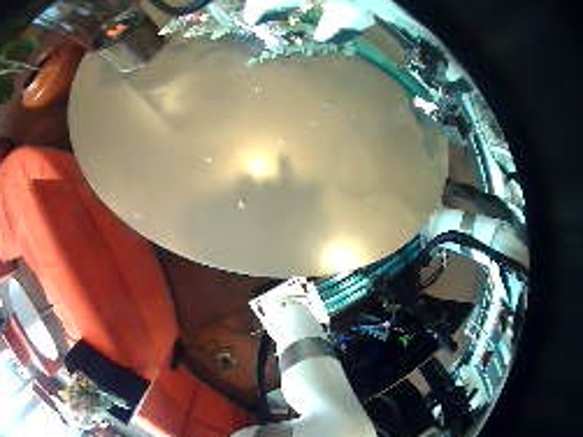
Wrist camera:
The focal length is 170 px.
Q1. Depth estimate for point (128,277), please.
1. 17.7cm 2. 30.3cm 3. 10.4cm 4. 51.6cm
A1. 4.

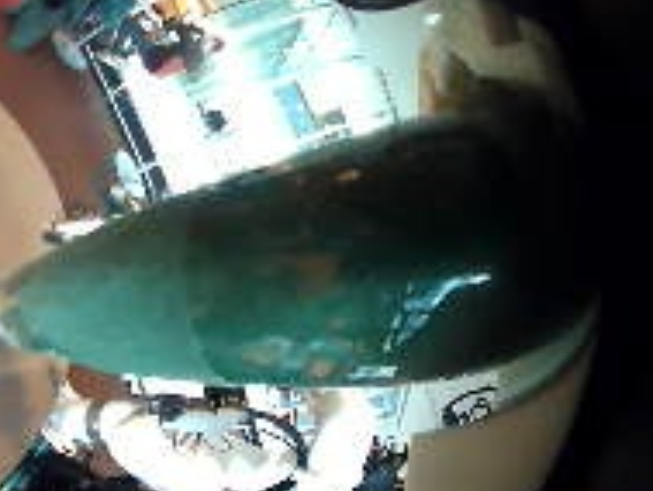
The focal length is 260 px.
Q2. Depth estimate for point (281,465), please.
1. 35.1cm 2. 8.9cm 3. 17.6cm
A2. 1.

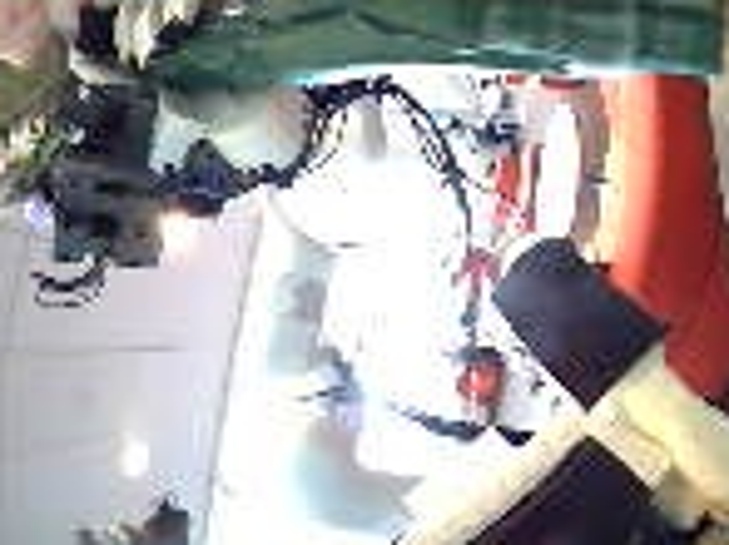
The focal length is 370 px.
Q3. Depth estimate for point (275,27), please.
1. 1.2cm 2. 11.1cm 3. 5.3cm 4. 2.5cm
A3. 2.

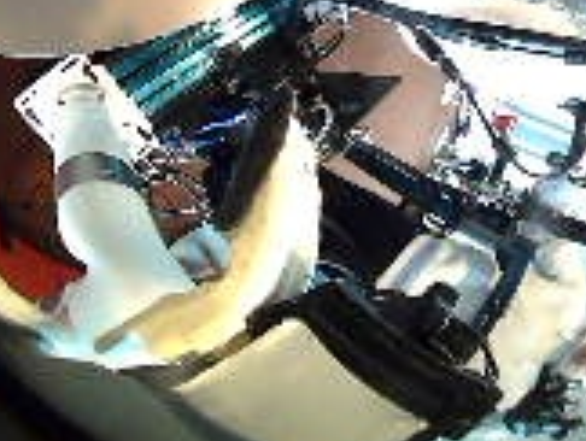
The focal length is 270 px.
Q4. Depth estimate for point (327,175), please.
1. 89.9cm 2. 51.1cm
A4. 1.

